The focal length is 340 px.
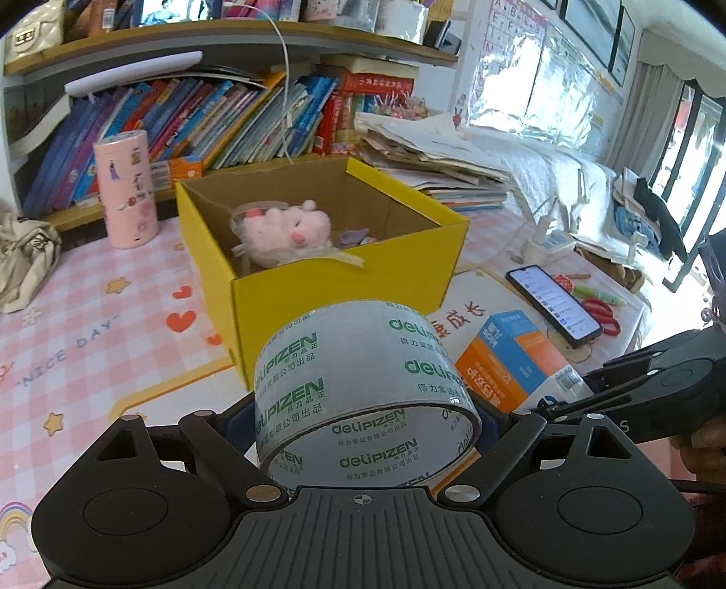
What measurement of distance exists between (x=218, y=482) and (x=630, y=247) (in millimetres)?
1668

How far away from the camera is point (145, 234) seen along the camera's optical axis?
41.8cm

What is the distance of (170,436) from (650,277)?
2.303 meters

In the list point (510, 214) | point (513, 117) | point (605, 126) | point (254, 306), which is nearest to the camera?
point (254, 306)

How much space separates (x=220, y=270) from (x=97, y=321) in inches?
8.84

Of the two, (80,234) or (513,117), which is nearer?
(80,234)

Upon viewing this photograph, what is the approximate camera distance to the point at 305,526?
50 millimetres

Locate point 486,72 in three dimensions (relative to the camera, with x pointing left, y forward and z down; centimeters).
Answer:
(-50.8, 107.9, -99.8)

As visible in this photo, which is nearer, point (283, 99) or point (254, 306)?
point (254, 306)

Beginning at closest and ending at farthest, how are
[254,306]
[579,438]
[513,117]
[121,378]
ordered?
[579,438] → [254,306] → [121,378] → [513,117]

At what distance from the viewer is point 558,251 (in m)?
0.550

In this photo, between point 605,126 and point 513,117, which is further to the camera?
point 605,126

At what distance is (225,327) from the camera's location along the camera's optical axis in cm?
26.8

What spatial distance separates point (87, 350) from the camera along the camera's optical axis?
0.269 metres

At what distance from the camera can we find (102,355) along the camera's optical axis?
10.59 inches

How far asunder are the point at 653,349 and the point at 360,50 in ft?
2.571

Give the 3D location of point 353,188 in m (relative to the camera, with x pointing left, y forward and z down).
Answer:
(0.016, 0.457, -0.176)

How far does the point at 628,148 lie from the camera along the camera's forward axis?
2328 millimetres

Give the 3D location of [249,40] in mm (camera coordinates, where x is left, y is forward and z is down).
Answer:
(217, 460, -517)

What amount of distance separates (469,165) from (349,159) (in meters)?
0.261

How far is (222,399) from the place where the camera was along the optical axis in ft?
0.871

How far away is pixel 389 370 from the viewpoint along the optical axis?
0.094m

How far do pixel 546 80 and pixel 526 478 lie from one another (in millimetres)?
2014
